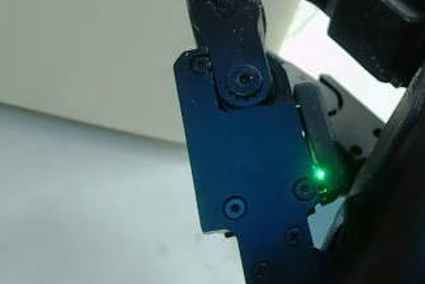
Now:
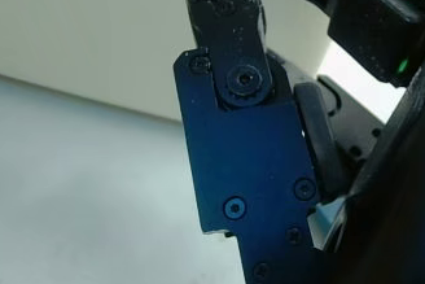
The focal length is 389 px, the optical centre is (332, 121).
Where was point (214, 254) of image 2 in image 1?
[157, 267]
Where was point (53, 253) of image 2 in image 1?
out of view
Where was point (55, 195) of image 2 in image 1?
out of view
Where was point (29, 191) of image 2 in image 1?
out of view
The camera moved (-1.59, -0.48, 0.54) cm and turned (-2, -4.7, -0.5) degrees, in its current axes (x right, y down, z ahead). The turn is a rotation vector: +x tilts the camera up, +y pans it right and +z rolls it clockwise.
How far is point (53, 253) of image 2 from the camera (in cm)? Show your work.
In image 1: out of view, so can't triangulate
Depth by eye ≈ 20.8 cm
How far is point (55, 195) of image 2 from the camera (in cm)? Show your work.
In image 1: out of view, so can't triangulate
Depth by eye ≈ 23.2 cm
